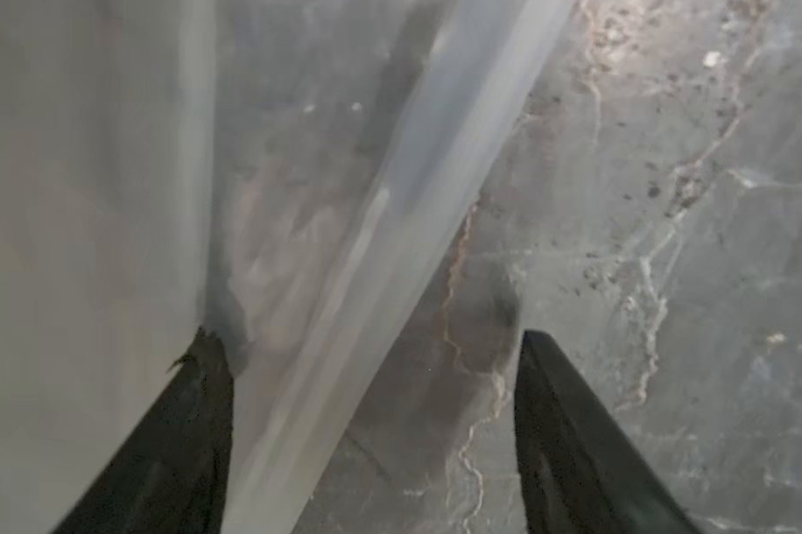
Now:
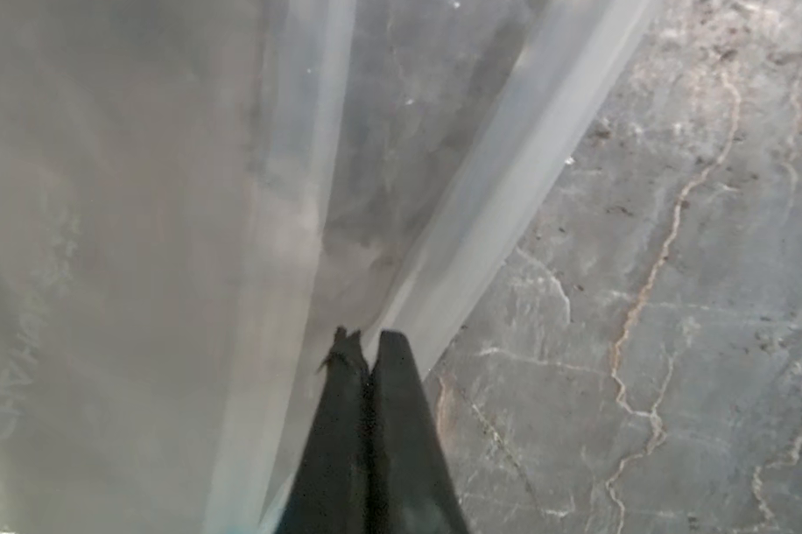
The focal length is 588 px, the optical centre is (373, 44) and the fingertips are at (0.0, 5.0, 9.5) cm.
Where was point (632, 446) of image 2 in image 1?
[479, 411]
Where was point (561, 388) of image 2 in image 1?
[395, 361]
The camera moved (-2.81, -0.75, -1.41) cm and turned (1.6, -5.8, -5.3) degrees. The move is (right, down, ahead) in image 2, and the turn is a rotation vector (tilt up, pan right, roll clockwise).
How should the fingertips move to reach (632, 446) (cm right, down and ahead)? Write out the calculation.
Same point in image 1: (479, 411)
Lens distortion: small
Corrected for the turn = (479, 411) rotated by (-1.6, 5.8, 5.3) degrees = (507, 454)
Disparity in x = 507 - 632 = -125 px
Pixels from centre = 507 - 373 = 134 px
Depth = (focal length · move right - pixels from centre · move ahead) / disparity = (588 · (-2.81) - 134 · (-1.41)) / (-125) = (-1652.28 - (-188.94)) / (-125) = -1463.34 / (-125) = 11.7 cm
Right of the camera ≈ 5.2 cm
Down from the camera ≈ 7.5 cm
Offset = (right, down, depth) - fingertips = (5.2, 7.5, 11.7) - (0.0, 5.0, 9.5) = (5.2, 2.5, 2.2) cm
Would the fingertips close on that exact spot? no
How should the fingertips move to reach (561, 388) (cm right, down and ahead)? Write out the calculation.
Same point in image 1: (395, 361)
Lens distortion: small
Corrected for the turn = (395, 361) rotated by (-1.6, 5.8, 5.3) degrees = (425, 388)
Disparity in x = 425 - 561 = -136 px
Pixels from centre = 425 - 373 = 52 px
Depth = (focal length · move right - pixels from centre · move ahead) / disparity = (588 · (-2.81) - 52 · (-1.41)) / (-136) = (-1652.28 - (-73.32)) / (-136) = -1578.96 / (-136) = 11.6 cm
Right of the camera ≈ 3.7 cm
Down from the camera ≈ 6.4 cm
Offset = (right, down, depth) - fingertips = (3.7, 6.4, 11.6) - (0.0, 5.0, 9.5) = (3.7, 1.4, 2.1) cm
Would the fingertips close on that exact spot? no
